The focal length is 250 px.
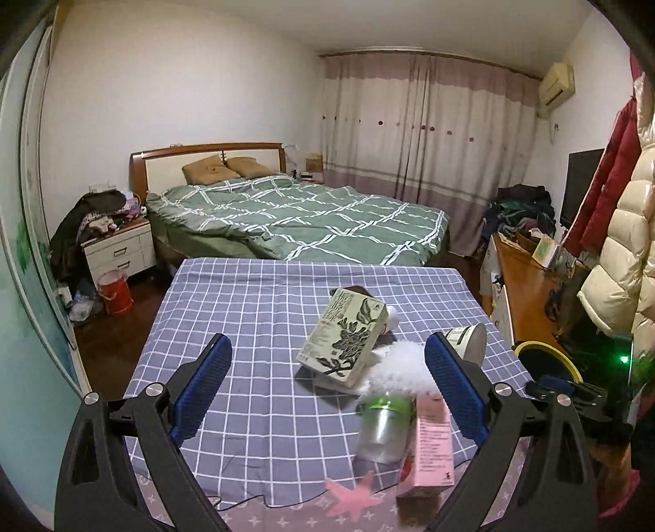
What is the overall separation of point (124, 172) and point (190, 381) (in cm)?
235.1

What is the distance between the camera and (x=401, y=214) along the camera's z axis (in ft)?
6.102

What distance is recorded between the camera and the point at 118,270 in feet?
4.416

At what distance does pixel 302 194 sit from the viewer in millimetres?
2125

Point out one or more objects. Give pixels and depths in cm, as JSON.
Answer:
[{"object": "green cap", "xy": [389, 406], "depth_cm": 21.9}, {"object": "green quilt", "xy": [303, 216], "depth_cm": 153.3}, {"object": "green-patterned carton", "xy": [344, 342], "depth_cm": 29.9}, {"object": "tipped paper cup", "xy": [468, 339], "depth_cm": 26.6}, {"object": "wooden cabinet", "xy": [527, 294], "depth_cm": 91.6}, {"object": "checked tablecloth", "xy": [253, 310], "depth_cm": 41.7}]

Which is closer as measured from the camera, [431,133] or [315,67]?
[431,133]

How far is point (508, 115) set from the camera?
1.934 m

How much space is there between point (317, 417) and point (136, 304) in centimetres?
180.4

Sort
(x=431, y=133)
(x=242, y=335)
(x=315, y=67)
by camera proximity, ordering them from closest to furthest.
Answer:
(x=242, y=335) → (x=431, y=133) → (x=315, y=67)

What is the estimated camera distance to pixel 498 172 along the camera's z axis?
227.9 cm

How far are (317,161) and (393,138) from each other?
1.161 m

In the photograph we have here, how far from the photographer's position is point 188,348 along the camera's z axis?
31.7 cm

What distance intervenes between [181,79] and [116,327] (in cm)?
218.1

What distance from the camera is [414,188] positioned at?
2.884 metres

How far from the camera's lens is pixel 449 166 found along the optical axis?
2.572m

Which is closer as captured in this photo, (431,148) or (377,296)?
(377,296)

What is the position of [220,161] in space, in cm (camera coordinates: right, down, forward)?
(-104.4, -106.4, 218.1)

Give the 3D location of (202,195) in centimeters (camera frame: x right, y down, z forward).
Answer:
(-95.9, -56.7, 173.4)
